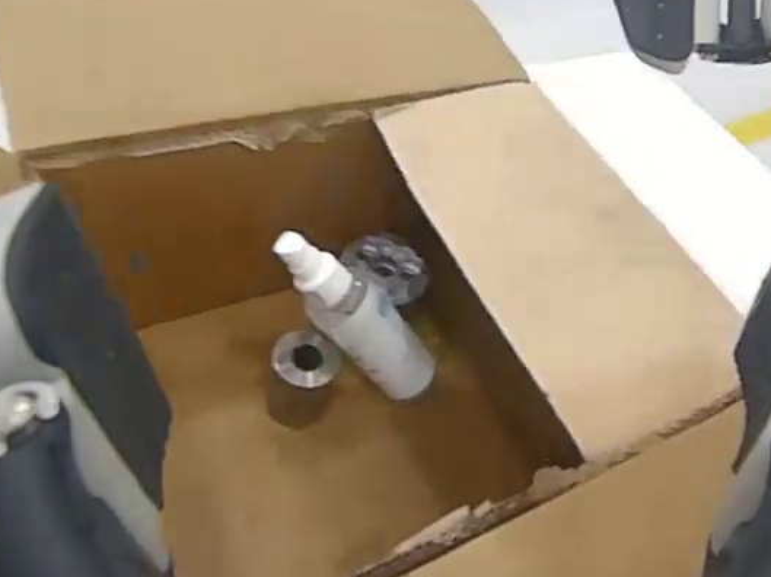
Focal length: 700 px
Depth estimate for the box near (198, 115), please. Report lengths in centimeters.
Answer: Approximately 36.2 centimeters
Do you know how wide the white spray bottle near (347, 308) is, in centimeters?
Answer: Approximately 3.9 centimeters
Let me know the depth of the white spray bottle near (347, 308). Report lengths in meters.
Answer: Approximately 0.384 meters
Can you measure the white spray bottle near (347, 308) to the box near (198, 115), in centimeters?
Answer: Approximately 13.0 centimeters
